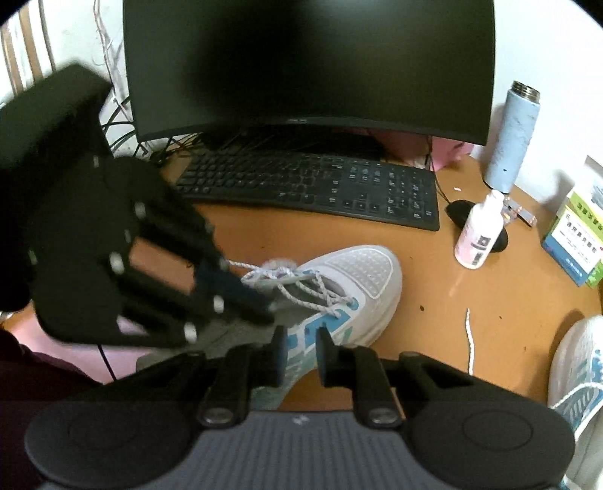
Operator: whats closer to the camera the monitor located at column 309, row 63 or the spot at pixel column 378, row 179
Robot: the monitor located at column 309, row 63
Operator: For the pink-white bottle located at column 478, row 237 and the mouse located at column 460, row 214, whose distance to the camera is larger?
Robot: the mouse
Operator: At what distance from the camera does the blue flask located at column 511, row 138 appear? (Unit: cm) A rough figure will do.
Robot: 34 centimetres
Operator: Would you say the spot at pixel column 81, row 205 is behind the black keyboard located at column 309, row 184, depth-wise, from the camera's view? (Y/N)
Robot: N
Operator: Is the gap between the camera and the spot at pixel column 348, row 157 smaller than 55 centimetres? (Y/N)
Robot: Y
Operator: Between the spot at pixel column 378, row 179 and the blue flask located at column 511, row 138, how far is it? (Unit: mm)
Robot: 260 millimetres
